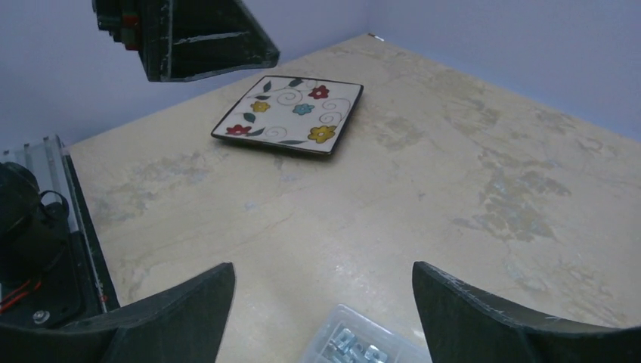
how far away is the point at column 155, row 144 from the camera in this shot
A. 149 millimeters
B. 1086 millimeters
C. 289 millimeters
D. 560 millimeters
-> D. 560 millimeters
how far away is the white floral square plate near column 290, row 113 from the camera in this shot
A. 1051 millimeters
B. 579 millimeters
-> B. 579 millimeters
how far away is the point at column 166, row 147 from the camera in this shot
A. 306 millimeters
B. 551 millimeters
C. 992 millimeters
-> B. 551 millimeters
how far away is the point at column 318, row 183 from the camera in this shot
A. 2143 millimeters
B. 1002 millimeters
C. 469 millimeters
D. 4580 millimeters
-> C. 469 millimeters
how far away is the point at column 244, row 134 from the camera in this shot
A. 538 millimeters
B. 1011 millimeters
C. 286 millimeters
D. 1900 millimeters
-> A. 538 millimeters
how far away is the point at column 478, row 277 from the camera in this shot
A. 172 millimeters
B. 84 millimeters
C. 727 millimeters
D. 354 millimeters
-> D. 354 millimeters
